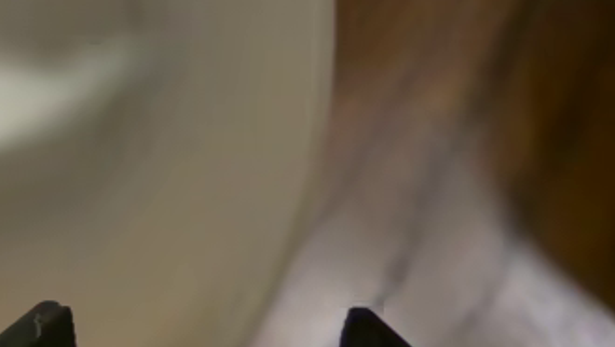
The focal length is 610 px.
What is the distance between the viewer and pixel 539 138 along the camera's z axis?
14.3 centimetres

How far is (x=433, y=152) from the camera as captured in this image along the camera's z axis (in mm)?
143

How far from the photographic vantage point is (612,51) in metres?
0.138

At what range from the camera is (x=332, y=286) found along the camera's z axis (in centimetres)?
15.3

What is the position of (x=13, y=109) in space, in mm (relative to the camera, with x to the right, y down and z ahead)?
(-70, -15, 134)

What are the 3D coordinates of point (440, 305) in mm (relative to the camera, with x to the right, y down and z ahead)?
(31, 31, 155)

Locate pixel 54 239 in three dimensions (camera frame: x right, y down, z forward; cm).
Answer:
(-6.3, 1.7, 14.5)

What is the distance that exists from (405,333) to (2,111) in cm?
11.2

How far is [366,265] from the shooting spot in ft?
0.496

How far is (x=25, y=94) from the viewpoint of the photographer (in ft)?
0.436

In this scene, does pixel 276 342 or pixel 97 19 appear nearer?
pixel 97 19

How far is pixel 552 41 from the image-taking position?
0.137 metres

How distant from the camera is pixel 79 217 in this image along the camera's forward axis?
5.67 inches

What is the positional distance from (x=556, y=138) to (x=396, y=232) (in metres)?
0.040

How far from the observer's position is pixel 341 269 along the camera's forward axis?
151 millimetres

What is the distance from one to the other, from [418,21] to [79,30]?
0.075 meters

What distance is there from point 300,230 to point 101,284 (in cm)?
5.2

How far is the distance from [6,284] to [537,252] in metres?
0.130

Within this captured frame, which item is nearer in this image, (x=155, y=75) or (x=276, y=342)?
(x=155, y=75)

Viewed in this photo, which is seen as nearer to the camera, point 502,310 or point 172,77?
point 172,77
